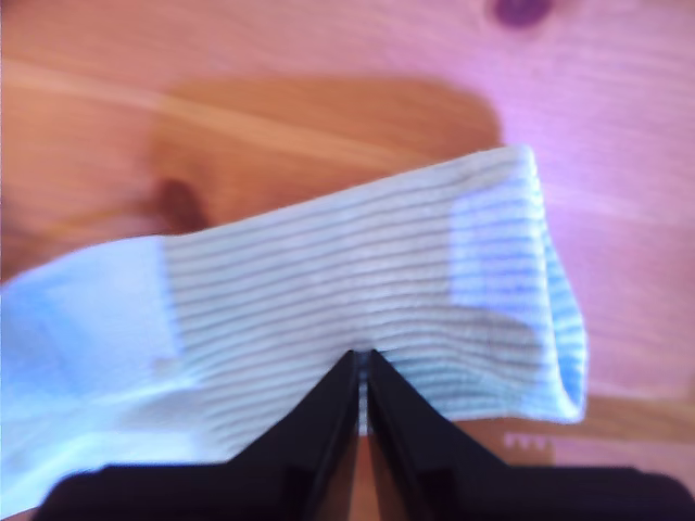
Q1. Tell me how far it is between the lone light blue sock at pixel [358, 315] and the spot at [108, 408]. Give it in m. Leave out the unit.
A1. 0.079

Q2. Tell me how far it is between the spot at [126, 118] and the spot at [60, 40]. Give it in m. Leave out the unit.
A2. 0.030

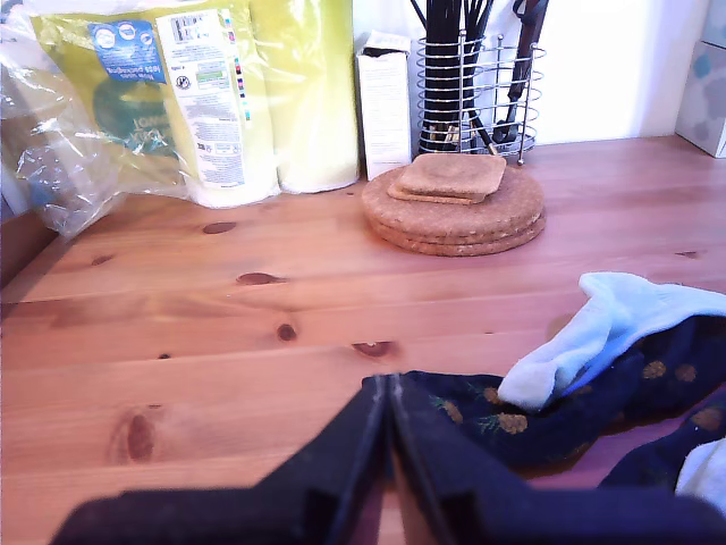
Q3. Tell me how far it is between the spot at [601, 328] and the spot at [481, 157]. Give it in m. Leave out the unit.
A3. 0.302

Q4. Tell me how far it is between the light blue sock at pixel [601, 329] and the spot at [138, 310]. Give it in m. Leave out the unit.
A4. 0.344

